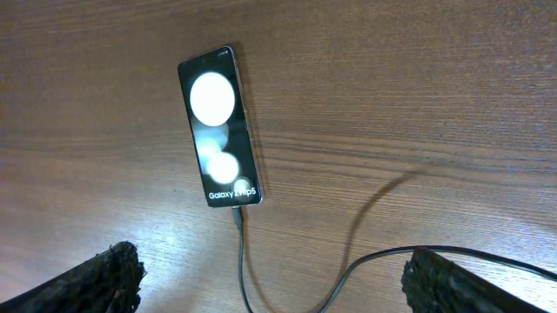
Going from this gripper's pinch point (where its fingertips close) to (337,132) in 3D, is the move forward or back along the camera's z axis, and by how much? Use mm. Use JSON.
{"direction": "forward", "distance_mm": 168}

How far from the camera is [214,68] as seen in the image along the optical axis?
29.3cm

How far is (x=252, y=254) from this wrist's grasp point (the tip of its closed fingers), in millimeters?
234

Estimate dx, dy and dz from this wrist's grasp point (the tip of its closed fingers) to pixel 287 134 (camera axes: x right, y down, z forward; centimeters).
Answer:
(1.2, -5.6, 18.7)

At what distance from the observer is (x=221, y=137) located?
30.3 cm

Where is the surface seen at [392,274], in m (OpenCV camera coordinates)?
(0.109, 0.111, 0.261)

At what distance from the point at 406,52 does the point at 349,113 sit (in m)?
0.067

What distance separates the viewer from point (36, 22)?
0.406 meters

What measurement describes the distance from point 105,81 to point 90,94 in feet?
0.113

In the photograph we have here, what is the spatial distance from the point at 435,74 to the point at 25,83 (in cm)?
55.9

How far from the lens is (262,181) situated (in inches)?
11.78

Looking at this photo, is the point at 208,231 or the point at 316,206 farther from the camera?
the point at 208,231

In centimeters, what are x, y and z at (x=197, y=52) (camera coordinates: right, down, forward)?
(-8.6, -11.3, 31.0)

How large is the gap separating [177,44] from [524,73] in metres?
0.322

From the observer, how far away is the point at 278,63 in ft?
0.906

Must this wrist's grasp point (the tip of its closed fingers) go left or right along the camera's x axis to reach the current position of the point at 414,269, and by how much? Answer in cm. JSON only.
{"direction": "right", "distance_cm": 4.5}

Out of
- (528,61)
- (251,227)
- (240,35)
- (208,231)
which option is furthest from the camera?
(208,231)

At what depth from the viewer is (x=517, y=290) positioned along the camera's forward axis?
226mm

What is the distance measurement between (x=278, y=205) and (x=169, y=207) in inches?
5.85

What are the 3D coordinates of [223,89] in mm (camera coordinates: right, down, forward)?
(-55, -69, 293)

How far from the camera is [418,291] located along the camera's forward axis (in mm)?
89

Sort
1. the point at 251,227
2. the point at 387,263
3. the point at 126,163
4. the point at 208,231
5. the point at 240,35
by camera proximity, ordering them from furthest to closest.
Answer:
the point at 126,163 > the point at 208,231 > the point at 251,227 > the point at 240,35 > the point at 387,263

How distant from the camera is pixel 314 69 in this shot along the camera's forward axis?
264mm

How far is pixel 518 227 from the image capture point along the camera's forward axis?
219mm

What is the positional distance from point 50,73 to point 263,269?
412 mm

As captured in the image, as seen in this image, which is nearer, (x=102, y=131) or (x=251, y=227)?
(x=251, y=227)

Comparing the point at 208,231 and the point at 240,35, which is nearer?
the point at 240,35
